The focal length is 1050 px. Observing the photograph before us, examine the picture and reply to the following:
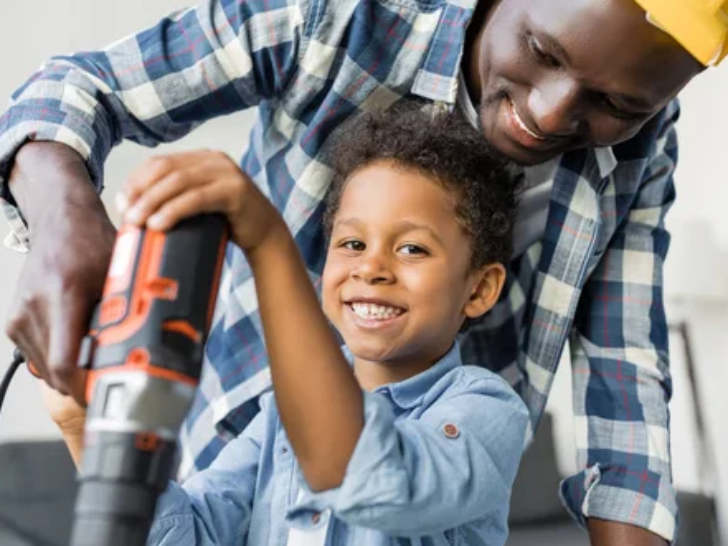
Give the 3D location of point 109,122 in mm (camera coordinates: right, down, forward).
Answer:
(-264, -156, 1102)

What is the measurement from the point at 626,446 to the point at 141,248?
814 millimetres

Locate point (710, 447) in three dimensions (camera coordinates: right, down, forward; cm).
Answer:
(131, 66, 394)

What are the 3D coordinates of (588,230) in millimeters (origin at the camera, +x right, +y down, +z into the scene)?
(272, -52, 1268)

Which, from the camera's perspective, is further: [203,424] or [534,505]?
[534,505]

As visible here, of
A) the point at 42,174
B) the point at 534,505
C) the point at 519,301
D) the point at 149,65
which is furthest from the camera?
the point at 534,505

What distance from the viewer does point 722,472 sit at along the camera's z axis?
3.94m

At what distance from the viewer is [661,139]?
4.30 feet

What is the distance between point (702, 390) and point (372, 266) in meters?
3.25

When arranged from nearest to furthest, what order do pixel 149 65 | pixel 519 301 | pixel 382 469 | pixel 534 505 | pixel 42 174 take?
pixel 382 469 < pixel 42 174 < pixel 149 65 < pixel 519 301 < pixel 534 505

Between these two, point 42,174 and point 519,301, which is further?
point 519,301

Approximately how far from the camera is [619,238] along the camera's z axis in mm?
1336

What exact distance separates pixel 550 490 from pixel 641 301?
249 cm

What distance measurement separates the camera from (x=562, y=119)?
1029 millimetres

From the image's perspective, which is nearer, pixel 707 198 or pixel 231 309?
pixel 231 309

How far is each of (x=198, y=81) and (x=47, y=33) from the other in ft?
7.58

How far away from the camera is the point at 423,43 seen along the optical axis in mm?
1223

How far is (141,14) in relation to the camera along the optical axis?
334 cm

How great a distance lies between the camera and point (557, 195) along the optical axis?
4.23 ft

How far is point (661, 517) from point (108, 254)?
78 cm

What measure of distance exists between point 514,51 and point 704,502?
268cm

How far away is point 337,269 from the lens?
1098 millimetres

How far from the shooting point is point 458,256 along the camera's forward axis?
1.14 m
